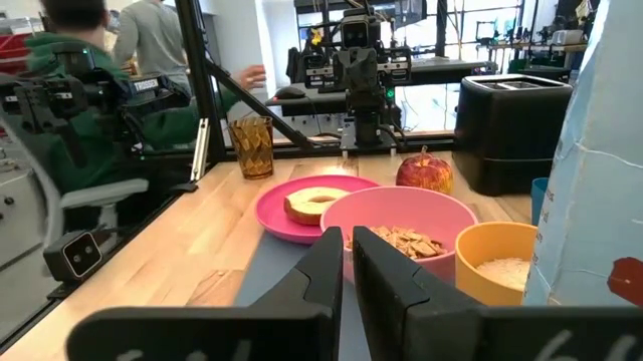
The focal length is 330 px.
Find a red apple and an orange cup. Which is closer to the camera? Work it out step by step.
Red apple: at (425, 171), depth ~ 41.7 cm
Orange cup: at (492, 241), depth ~ 24.0 cm
Comparison: 24.0 < 41.7
Closer: orange cup
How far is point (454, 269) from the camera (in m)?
0.27
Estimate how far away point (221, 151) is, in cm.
77.7
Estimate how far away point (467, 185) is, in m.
0.56
